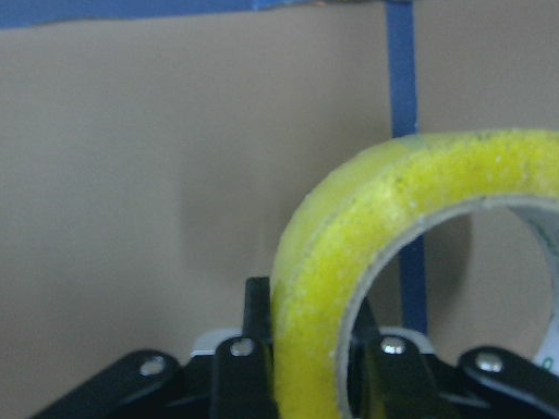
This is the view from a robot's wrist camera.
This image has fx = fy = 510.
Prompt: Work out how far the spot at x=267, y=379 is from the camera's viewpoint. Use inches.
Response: 4.0 inches

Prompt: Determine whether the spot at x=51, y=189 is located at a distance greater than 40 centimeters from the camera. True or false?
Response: False

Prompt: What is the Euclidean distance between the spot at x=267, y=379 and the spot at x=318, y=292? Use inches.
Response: 1.2 inches

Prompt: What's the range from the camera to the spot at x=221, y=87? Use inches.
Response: 7.0 inches

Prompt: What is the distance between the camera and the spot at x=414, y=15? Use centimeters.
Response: 18.3 centimeters

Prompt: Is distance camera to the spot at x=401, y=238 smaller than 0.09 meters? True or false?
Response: False

